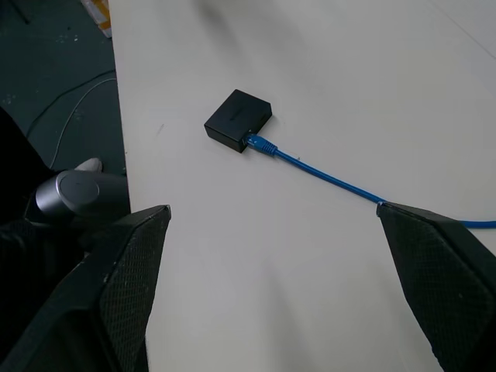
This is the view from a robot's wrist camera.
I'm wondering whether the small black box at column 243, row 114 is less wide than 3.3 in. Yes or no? Yes
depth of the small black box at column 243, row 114 Along the camera's viewing axis, the small black box at column 243, row 114 is 28.6 cm out.
